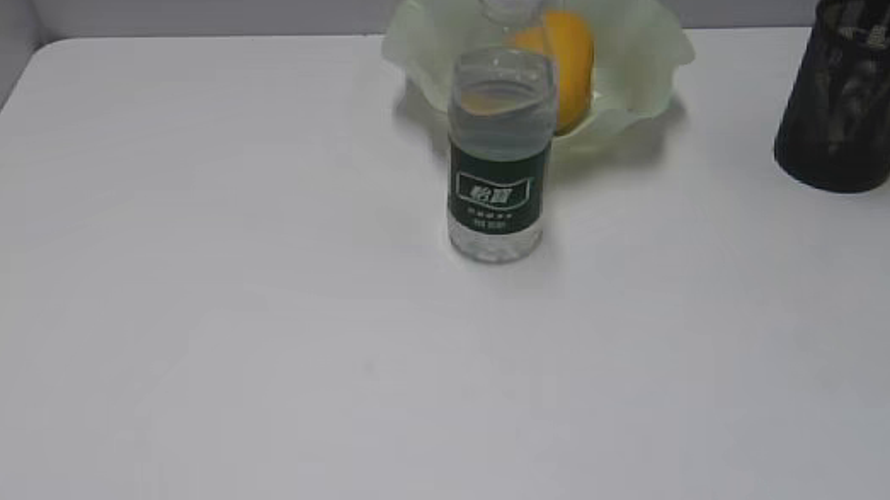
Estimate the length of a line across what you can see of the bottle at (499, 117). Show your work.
Real size ≈ 5.6 cm
Opposite edges: (449, 117), (555, 118)
Size in the image = √((555 − 449)² + (118 − 117)²) = 106 px
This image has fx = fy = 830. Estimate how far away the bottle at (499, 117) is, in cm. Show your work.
Distance from the camera = focal length × real size ÷ size in the image = 830 × 5.6 ÷ 106 = 43.8 cm
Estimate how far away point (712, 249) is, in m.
0.519
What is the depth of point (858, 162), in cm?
54.3
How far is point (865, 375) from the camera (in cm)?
45.3
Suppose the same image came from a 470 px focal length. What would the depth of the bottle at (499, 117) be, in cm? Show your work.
Distance from the camera = focal length × real size ÷ size in the image = 470 × 5.6 ÷ 106 = 24.8 cm
